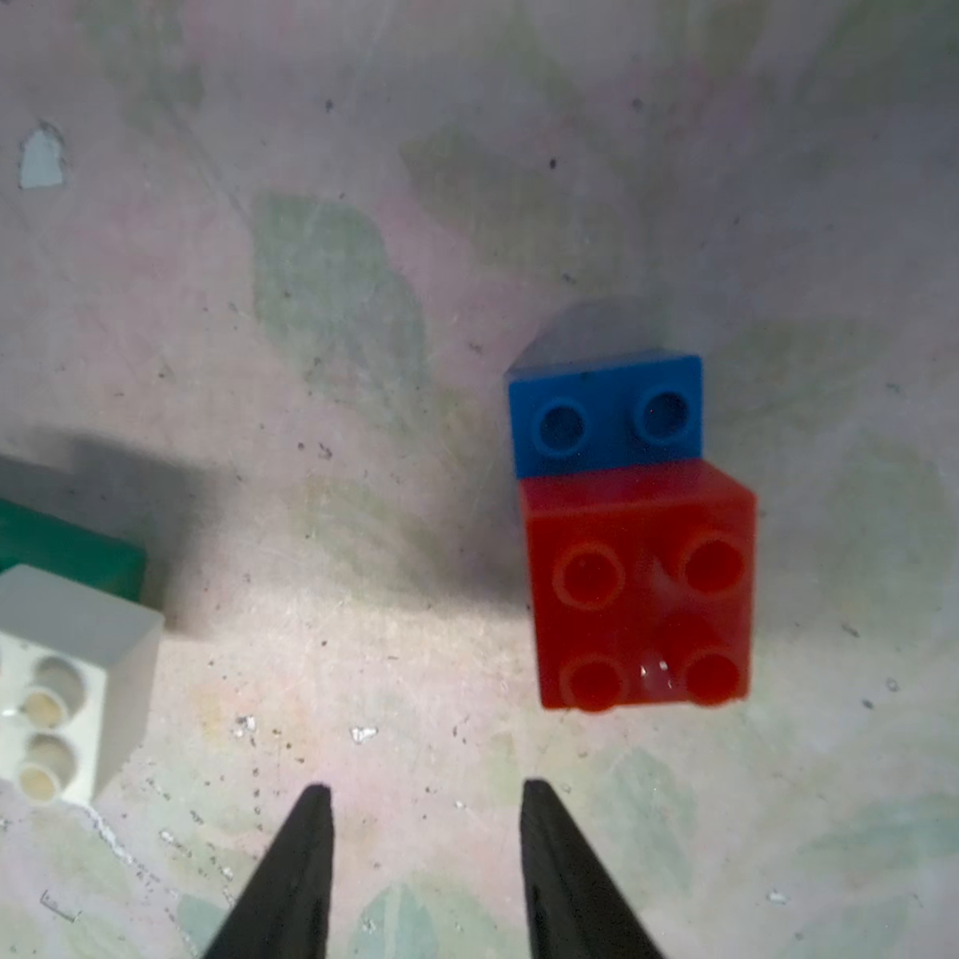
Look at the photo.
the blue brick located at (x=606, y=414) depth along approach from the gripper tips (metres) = 0.024
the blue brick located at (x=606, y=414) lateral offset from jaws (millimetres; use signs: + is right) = 32
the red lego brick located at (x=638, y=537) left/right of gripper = right
